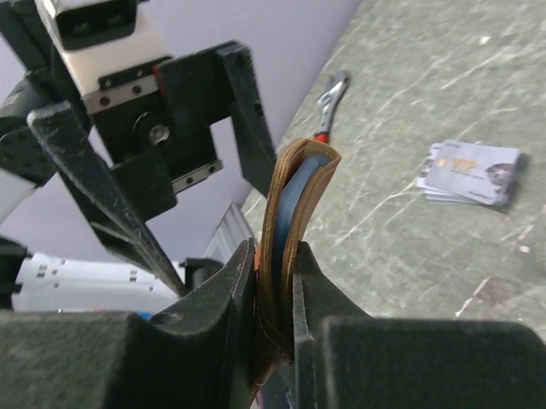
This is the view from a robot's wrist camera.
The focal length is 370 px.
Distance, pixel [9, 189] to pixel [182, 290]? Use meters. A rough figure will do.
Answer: around 0.22 meters
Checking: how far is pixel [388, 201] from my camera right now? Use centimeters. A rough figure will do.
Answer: around 46 centimeters
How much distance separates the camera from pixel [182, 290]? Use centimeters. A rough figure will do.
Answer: around 22 centimeters
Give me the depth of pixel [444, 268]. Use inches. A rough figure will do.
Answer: around 15 inches
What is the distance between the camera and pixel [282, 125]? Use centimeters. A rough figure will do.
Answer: around 78 centimeters
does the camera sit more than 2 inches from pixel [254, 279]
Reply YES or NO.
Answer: YES
